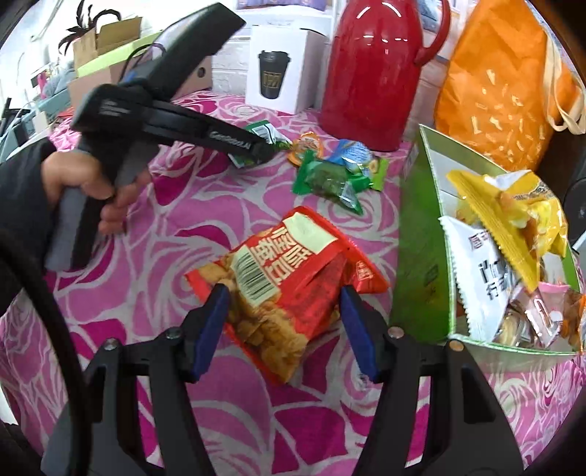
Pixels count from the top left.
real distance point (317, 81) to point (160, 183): 323 millimetres
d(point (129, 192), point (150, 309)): 83 millimetres
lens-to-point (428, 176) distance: 136 millimetres
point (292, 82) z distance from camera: 287 millimetres
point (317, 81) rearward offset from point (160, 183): 146 millimetres
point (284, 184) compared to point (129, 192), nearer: point (129, 192)
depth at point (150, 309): 122 millimetres
